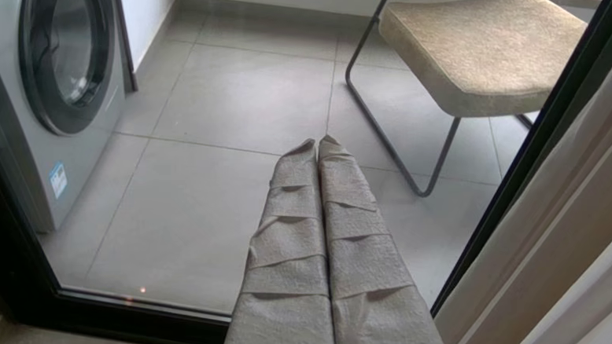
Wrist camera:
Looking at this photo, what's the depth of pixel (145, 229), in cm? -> The camera is 122.1 cm from pixel (145, 229).
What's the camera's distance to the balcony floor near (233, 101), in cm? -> Close to 152.0 cm.
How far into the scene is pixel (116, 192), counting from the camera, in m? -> That's 1.287 m.
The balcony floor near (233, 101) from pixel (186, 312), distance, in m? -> I'd say 0.704 m.
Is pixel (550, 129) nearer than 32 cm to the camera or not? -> no
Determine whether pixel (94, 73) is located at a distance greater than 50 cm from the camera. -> yes
